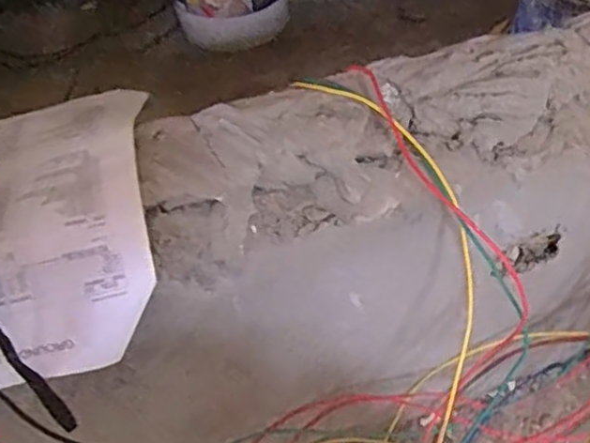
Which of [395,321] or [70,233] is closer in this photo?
[70,233]

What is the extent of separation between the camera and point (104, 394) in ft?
2.208

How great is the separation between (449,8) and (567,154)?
1.198m

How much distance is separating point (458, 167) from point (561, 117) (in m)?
0.111

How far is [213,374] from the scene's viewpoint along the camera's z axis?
2.379ft

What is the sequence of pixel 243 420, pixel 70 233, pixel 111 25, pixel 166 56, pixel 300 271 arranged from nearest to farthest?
1. pixel 70 233
2. pixel 300 271
3. pixel 243 420
4. pixel 166 56
5. pixel 111 25

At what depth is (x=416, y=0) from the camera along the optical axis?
167.2cm

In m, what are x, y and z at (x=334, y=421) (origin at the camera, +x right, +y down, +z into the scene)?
(0.052, 0.251, 0.868)

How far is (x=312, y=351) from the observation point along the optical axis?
0.747 m

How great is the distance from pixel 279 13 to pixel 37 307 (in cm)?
107.2

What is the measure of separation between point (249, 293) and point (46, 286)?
16.9cm

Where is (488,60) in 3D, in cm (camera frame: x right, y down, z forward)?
(17.9, -14.9, 60.1)

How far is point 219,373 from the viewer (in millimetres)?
726

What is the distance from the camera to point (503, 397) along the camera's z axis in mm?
925

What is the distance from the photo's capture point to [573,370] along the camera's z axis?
0.933 m

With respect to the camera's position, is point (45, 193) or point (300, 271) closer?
point (45, 193)

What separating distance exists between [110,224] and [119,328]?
8.0cm

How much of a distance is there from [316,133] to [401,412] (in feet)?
1.573

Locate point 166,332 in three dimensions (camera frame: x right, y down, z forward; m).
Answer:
(-0.113, 0.099, 0.631)

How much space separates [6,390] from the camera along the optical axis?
0.561 meters

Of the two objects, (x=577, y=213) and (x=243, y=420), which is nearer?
(x=577, y=213)

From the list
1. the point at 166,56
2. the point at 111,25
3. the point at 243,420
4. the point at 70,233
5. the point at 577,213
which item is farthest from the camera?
the point at 111,25

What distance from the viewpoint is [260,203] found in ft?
1.891
